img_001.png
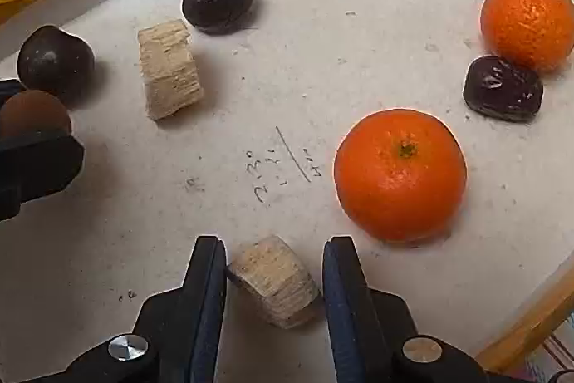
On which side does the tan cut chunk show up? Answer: left
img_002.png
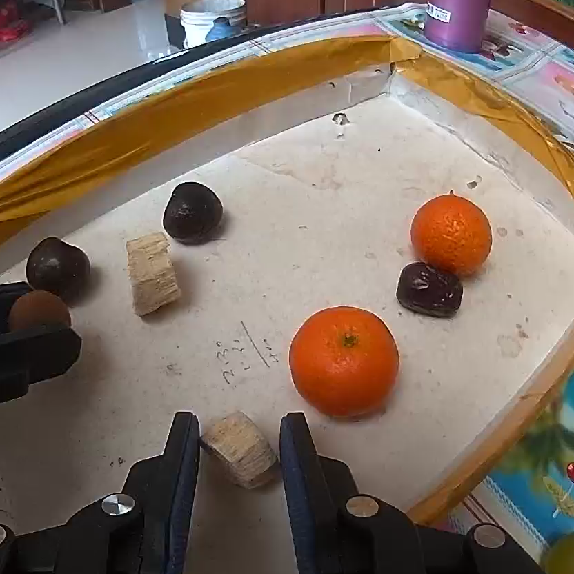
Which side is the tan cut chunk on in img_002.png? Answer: left
